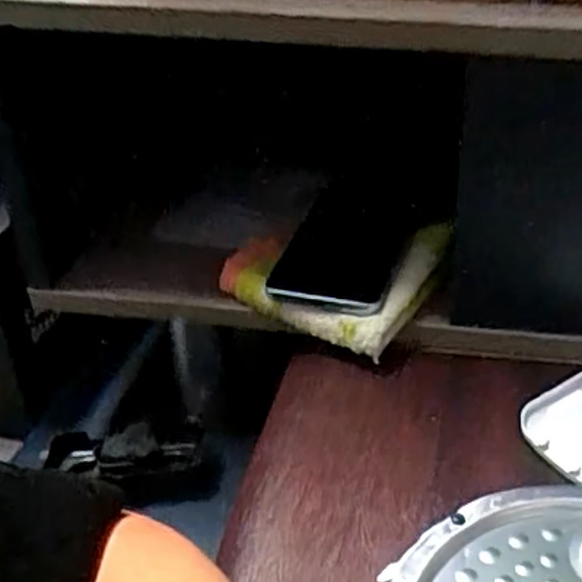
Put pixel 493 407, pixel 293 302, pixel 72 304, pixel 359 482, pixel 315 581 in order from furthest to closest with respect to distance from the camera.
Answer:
pixel 72 304 → pixel 293 302 → pixel 493 407 → pixel 359 482 → pixel 315 581

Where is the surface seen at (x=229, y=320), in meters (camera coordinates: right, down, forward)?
(-0.040, 0.021, 0.568)

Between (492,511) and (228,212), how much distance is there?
0.329m

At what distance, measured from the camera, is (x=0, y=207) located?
593 millimetres

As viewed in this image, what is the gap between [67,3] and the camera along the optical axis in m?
0.518

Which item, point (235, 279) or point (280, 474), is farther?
point (235, 279)

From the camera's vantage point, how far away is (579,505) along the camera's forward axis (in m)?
0.385

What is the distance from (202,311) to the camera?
1.888 feet

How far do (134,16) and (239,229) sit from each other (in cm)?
17.5

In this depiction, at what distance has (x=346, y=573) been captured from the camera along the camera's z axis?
0.383m

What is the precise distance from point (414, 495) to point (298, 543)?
0.069 m

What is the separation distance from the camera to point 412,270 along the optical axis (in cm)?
54.4

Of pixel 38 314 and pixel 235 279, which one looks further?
pixel 38 314

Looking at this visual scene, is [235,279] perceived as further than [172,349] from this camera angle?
No

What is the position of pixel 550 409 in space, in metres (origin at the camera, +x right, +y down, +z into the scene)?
(0.150, 0.068, 0.459)

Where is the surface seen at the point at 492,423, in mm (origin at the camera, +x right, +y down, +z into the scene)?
(117, 77, 466)

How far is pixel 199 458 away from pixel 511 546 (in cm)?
28.7

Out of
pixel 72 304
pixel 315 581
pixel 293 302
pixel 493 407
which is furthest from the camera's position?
pixel 72 304

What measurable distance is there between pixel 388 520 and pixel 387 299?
0.524 ft

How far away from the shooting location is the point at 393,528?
407 millimetres

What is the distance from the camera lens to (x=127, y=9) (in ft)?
1.634

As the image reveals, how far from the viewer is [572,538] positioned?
1.223ft

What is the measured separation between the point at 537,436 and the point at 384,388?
96mm
